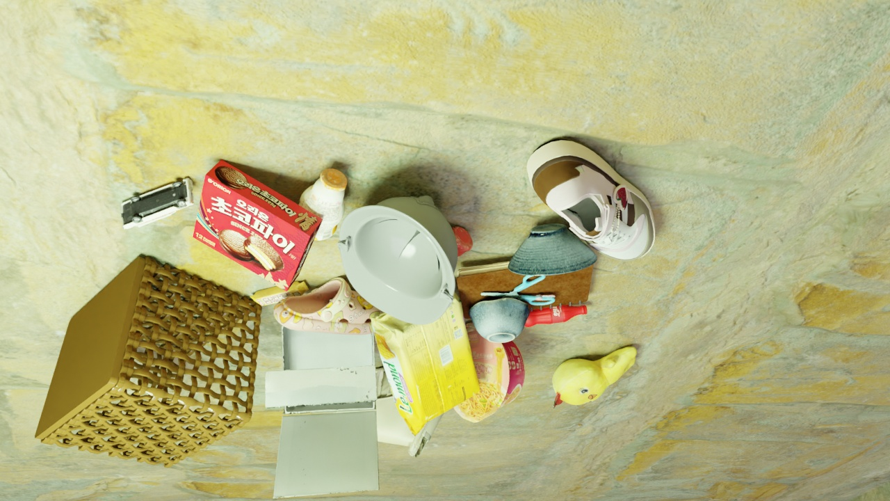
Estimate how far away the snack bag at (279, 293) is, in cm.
106.8
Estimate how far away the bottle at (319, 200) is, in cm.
87.0
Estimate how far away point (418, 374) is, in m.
1.06
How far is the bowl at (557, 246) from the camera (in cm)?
98.0
